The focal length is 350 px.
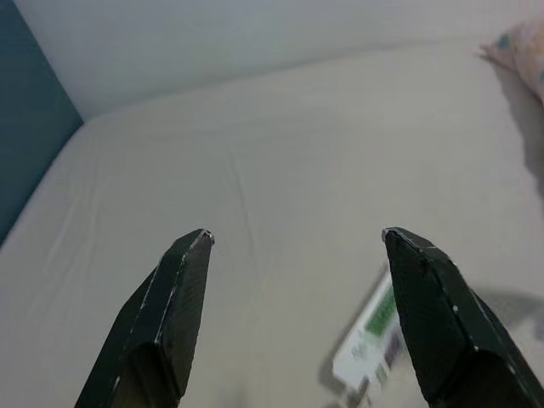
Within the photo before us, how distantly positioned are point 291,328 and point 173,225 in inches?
9.42

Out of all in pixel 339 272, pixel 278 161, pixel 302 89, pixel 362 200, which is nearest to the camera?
pixel 339 272

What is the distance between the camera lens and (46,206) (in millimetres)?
592

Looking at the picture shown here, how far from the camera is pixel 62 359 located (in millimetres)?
369

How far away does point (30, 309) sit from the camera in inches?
16.85

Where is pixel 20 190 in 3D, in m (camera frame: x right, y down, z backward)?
(-0.462, -0.022, -0.623)

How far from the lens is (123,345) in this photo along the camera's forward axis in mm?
66

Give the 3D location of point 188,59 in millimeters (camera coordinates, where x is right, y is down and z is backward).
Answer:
(-211, -346, -831)

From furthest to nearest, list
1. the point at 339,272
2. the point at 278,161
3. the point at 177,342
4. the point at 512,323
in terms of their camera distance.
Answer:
the point at 278,161 > the point at 339,272 > the point at 512,323 > the point at 177,342

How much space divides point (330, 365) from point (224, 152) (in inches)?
16.27

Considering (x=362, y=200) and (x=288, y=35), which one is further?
(x=288, y=35)

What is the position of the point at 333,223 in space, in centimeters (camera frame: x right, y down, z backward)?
(7.1, 2.6, -43.2)

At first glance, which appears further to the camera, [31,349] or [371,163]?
[371,163]

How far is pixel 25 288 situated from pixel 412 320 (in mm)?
527

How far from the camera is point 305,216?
1.485ft

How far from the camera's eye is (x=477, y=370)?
0.067m

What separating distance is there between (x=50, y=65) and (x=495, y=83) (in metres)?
0.920

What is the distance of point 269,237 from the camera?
438 mm

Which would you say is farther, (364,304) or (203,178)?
(203,178)

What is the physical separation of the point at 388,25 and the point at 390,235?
878 mm

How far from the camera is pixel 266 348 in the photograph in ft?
1.094

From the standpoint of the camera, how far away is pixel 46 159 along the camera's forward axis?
2.343 feet

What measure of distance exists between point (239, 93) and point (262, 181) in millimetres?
355
